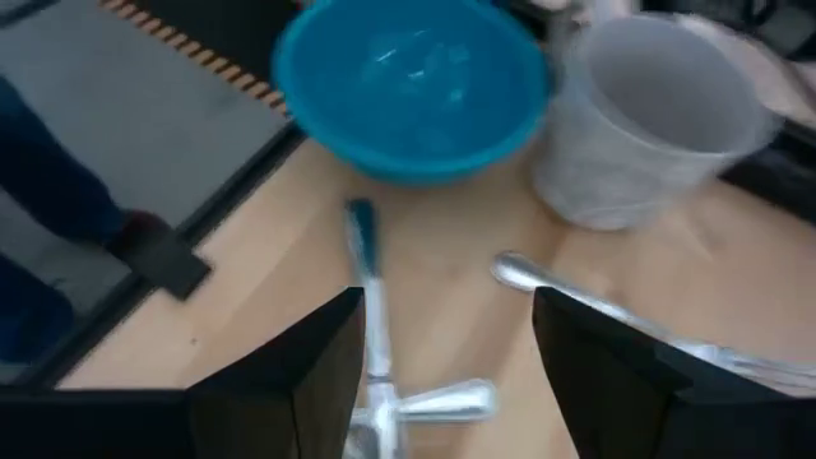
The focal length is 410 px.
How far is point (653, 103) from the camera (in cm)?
24.4
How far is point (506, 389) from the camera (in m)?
0.22
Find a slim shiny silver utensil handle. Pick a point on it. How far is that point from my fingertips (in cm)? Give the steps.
Where the fingertips would meet: pixel (450, 302), depth ≈ 10.9 cm
Slim shiny silver utensil handle: pixel (361, 214), depth ≈ 24.8 cm
Forward = object depth − fingertip depth = 24.8 − 10.9 = 13.9 cm
Right of the fingertips ≈ -4.0 cm
Down from the fingertips ≈ -2.9 cm
Distance = √(forward² + right² + down²) = √(13.9² + (-4.0)² + (-2.9)²) = 14.8 cm
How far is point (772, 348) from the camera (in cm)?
24.3
